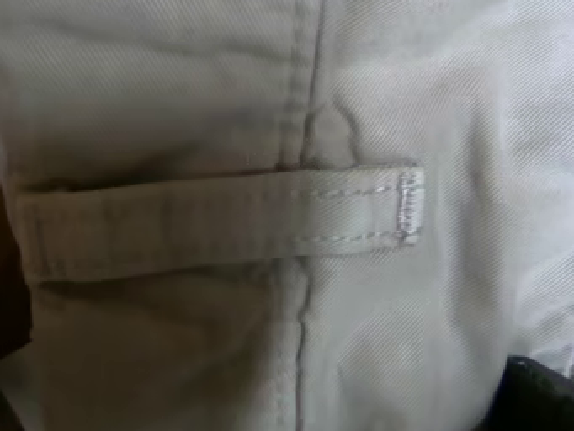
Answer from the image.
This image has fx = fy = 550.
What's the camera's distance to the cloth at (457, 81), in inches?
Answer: Approximately 3.9 in
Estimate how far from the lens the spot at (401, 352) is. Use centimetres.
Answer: Approximately 10.0 cm
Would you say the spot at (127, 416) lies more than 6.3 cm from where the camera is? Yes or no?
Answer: Yes
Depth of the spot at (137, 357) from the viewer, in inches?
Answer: Approximately 3.7 in
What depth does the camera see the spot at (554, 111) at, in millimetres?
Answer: Approximately 102 mm
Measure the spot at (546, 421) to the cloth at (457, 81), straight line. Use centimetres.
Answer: Approximately 5.6 cm
